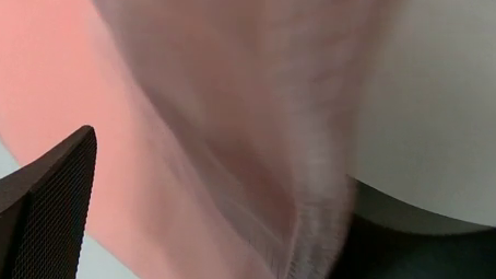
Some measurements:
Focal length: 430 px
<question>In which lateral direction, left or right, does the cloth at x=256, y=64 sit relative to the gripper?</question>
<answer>right</answer>
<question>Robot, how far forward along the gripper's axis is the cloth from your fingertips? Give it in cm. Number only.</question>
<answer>2.2</answer>
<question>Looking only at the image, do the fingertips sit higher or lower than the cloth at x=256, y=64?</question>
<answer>lower</answer>
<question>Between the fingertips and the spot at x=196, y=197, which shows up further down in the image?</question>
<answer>the spot at x=196, y=197</answer>
